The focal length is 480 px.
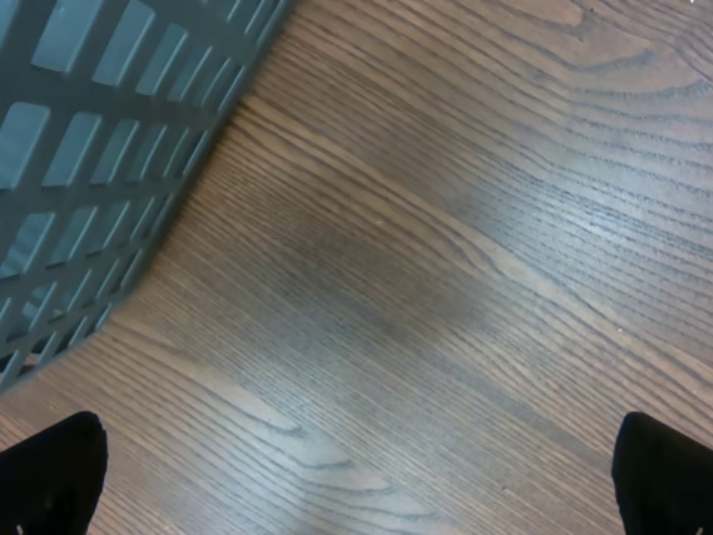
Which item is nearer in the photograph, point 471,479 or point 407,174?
point 407,174

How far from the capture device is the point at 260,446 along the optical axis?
314 mm

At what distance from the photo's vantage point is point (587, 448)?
0.279 meters

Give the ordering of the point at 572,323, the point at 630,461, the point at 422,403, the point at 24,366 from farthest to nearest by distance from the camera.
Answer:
1. the point at 422,403
2. the point at 572,323
3. the point at 24,366
4. the point at 630,461

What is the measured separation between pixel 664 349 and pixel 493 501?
0.438 ft

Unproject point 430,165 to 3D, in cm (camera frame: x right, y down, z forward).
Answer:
(4.1, -5.7, 26.9)

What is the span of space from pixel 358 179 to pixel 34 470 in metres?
0.224

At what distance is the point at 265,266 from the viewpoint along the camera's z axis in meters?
0.293

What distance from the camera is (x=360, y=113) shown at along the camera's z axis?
0.270 meters

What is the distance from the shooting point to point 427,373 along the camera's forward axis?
0.288 m

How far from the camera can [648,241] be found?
0.845ft

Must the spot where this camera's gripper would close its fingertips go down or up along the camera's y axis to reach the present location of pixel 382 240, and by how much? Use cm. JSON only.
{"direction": "up", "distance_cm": 5.0}

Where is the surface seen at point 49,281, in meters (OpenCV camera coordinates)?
(-0.133, 0.006, 0.206)

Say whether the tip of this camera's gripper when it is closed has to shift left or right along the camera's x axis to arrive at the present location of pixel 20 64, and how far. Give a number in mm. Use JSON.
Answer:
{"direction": "left", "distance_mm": 86}

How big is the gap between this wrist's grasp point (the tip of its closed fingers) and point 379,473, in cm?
23.0

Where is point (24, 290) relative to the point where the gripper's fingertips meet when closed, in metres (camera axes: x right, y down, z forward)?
(-0.131, -0.025, 0.094)

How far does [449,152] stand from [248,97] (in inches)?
4.70

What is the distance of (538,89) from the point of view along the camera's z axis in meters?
0.255

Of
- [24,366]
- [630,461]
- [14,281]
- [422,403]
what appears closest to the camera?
[630,461]

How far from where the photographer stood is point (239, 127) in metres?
0.282

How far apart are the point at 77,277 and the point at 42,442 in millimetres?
173

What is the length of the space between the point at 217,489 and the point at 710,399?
1.004 ft

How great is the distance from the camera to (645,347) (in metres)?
0.266

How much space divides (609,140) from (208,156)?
22.4 cm

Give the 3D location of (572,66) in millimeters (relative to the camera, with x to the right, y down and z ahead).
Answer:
(112, -105, 250)

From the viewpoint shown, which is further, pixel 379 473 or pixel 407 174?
pixel 379 473

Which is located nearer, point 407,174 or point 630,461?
point 630,461
